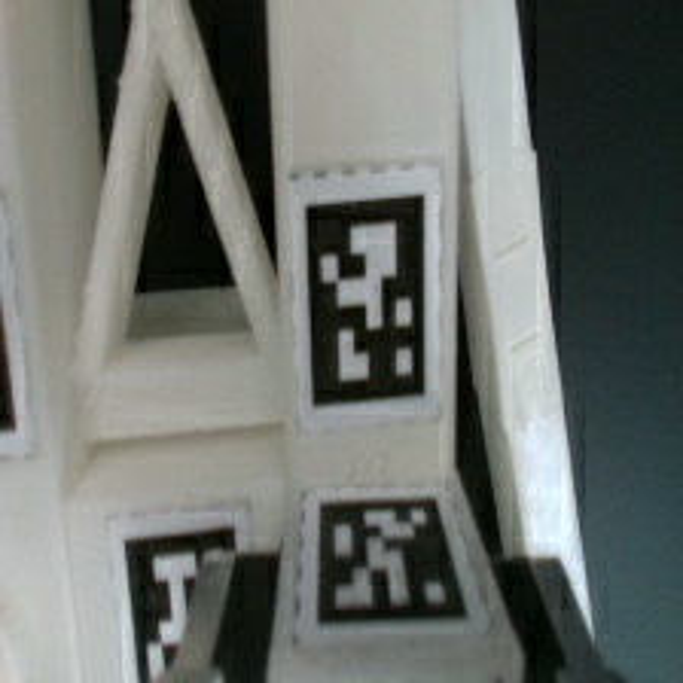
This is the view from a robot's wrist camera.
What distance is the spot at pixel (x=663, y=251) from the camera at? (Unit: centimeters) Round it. Roughly 19 cm from the viewpoint.
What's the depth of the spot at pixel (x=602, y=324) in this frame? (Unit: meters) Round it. Approximately 0.19 m.
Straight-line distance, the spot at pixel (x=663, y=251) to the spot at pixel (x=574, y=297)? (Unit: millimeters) About 37 mm apart.
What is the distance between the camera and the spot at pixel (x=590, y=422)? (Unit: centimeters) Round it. About 19 cm from the camera.
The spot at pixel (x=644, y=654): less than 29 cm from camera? yes
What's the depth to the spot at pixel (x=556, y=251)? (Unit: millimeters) About 182 mm from the camera.
